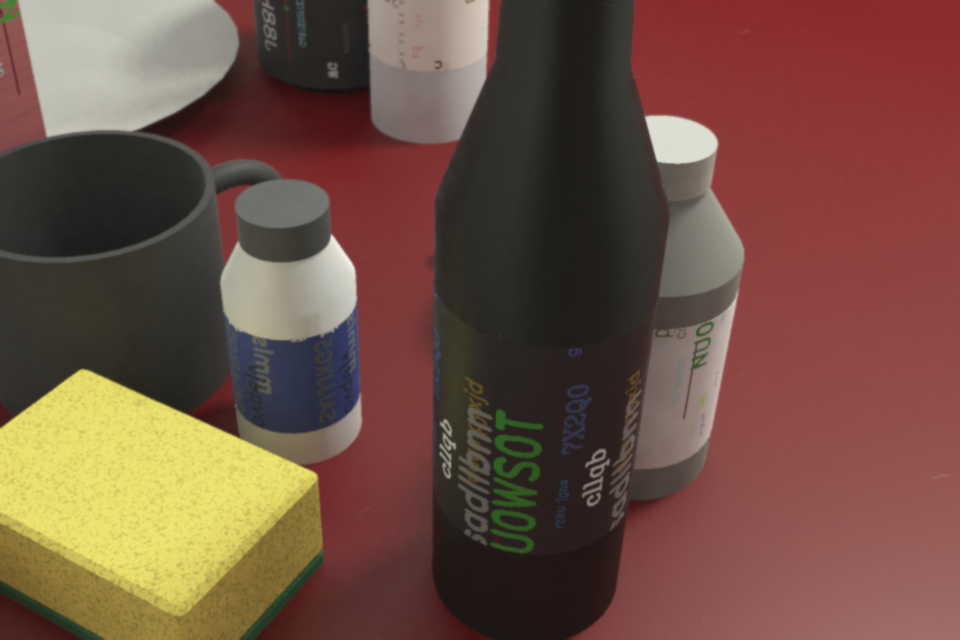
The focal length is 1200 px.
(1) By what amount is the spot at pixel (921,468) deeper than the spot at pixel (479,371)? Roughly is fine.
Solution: 124 mm.
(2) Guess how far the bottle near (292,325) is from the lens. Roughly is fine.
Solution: 388 mm.
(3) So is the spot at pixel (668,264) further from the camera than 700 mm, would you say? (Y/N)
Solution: N.
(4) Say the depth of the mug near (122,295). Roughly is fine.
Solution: 401 mm.
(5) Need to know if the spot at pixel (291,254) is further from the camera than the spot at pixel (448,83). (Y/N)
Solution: N.
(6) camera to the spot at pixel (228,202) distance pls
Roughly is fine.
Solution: 564 mm.
